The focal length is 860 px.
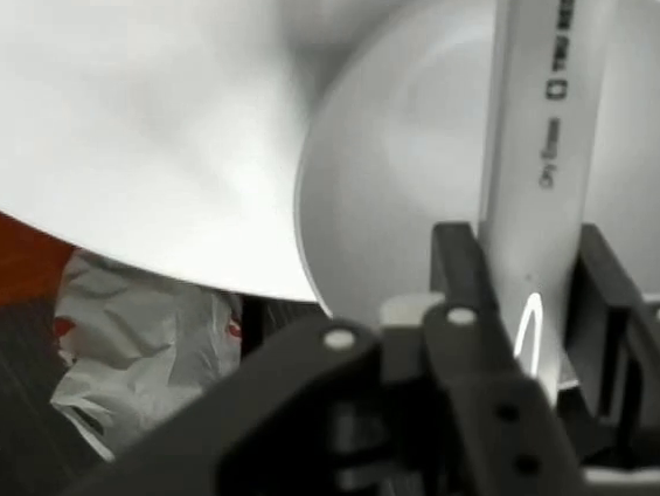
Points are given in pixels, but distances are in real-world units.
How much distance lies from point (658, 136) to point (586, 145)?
8.69 inches

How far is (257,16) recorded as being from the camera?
32.7cm

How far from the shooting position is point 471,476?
0.089 m

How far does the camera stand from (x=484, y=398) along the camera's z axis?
0.101 m

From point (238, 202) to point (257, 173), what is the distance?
16 mm

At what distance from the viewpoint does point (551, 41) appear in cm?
13.1

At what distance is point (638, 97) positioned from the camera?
332mm

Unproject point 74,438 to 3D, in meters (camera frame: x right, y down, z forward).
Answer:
(-0.418, 0.309, 1.450)

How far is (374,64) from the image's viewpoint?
0.994 feet

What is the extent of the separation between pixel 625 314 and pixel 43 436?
4.715ft

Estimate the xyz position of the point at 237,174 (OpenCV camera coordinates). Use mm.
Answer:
(-39, -31, 361)

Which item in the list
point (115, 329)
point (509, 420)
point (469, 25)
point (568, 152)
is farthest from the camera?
point (115, 329)

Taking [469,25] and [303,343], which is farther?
[469,25]

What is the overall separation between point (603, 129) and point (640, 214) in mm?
39

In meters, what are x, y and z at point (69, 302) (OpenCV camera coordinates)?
(-0.316, 0.065, 1.062)

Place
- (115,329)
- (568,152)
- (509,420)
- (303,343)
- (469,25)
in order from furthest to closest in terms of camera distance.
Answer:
(115,329) → (469,25) → (568,152) → (303,343) → (509,420)

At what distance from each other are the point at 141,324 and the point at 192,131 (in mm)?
716

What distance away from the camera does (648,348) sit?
12.2cm

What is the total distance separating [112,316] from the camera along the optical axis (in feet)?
3.386

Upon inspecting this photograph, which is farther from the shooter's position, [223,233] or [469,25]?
[223,233]

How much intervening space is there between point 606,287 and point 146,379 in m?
0.910

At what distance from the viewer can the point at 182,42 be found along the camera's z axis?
1.082 feet

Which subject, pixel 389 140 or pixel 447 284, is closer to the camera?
pixel 447 284
